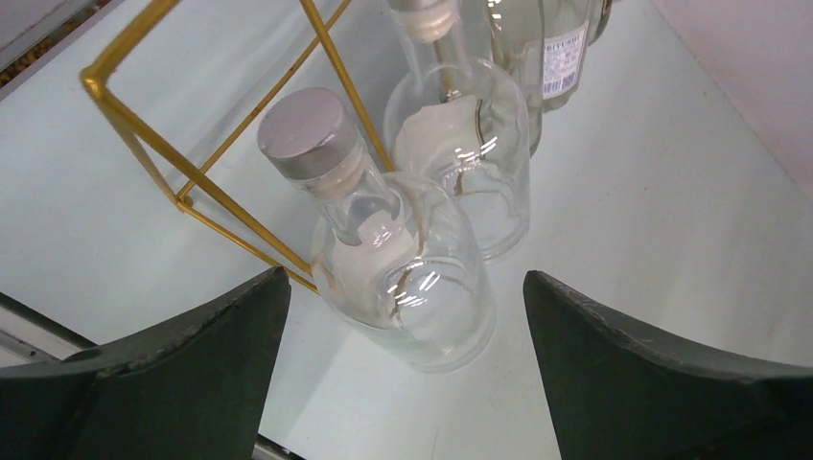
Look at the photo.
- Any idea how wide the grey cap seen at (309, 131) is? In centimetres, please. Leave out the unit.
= 3.1
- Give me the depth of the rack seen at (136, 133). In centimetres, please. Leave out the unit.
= 13.4
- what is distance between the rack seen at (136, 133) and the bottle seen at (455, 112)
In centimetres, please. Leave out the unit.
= 15.7
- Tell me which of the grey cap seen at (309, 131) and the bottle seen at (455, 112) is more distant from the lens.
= bottle
